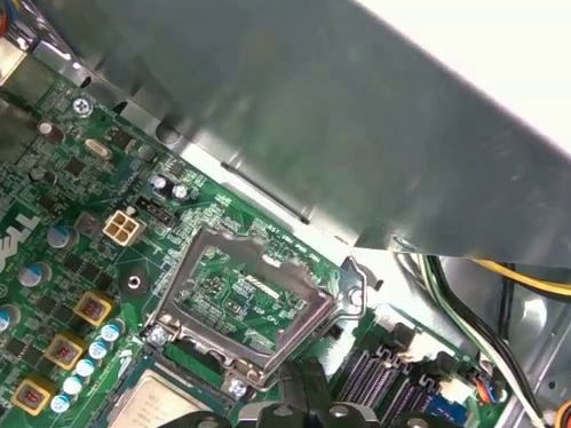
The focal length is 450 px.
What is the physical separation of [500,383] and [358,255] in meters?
0.08

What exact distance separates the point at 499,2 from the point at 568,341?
0.21 m

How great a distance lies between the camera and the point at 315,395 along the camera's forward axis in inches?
4.79

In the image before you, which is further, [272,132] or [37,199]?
[37,199]

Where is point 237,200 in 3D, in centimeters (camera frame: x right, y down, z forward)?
(-1.9, -0.5, 18.3)

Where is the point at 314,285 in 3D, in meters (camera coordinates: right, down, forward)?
(0.011, 0.028, 0.180)

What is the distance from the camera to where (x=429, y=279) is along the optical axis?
18.5 centimetres

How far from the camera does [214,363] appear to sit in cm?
17.6

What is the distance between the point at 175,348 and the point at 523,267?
0.16m

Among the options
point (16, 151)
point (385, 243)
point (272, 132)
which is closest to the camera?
point (272, 132)

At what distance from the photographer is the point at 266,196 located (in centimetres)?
18.8

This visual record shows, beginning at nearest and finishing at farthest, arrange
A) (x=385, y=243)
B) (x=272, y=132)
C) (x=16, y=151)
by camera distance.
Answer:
1. (x=272, y=132)
2. (x=385, y=243)
3. (x=16, y=151)

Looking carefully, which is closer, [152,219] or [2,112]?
[2,112]

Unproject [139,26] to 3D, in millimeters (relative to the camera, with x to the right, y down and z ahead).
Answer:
(-30, -39, 91)

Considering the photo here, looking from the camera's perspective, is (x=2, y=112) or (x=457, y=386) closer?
(x=2, y=112)

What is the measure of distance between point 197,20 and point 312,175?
56mm

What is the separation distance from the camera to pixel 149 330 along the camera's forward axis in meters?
0.17

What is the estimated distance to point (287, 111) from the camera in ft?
0.27

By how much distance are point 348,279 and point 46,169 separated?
12.7 cm

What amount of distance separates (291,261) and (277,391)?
5.1cm

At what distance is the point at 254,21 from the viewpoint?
0.192ft

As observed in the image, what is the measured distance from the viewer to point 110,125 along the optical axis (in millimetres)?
176

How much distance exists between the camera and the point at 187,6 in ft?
0.22
